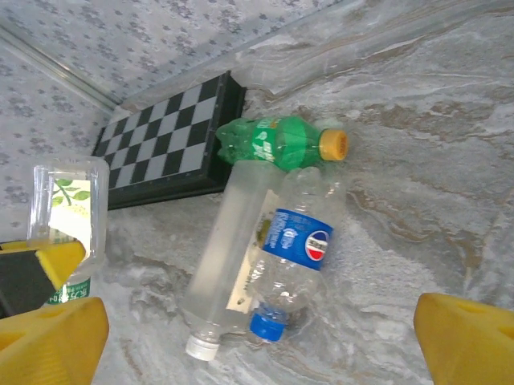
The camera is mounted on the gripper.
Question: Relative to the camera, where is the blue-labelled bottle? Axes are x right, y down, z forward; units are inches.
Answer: [0.9, 2.8, 10.5]

